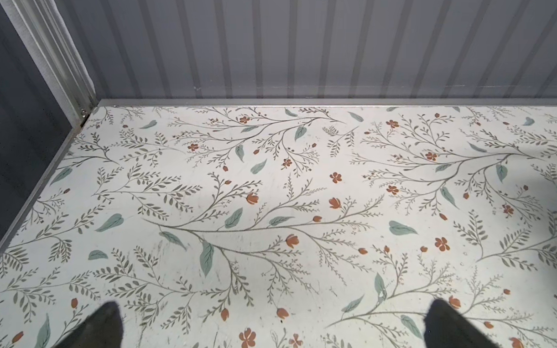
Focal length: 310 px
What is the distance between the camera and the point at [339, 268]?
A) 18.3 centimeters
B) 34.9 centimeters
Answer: B
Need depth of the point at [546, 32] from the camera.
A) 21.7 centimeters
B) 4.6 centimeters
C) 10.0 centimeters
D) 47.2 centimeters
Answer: D
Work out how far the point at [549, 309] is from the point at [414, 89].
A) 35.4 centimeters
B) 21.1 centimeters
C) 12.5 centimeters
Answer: A
